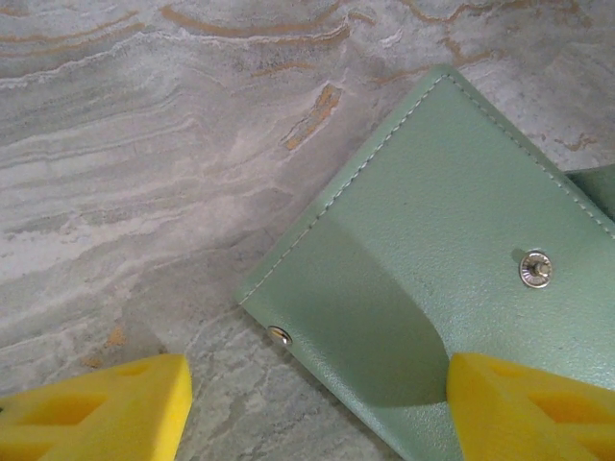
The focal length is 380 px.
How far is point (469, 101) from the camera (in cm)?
9.4
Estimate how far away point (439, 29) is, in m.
0.119
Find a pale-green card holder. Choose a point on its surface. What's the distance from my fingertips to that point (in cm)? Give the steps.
Where the fingertips would meet: pixel (317, 372), depth ≈ 9.3 cm
Pale-green card holder: pixel (394, 276), depth ≈ 9.0 cm
Forward = object depth - fingertip depth = 9.0 - 9.3 = -0.3 cm
Right of the fingertips ≈ 1.8 cm
Down from the fingertips ≈ -2.4 cm
Straight-line distance = √(forward² + right² + down²) = √((-0.3)² + 1.8² + (-2.4)²) = 3.0 cm
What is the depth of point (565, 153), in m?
0.124
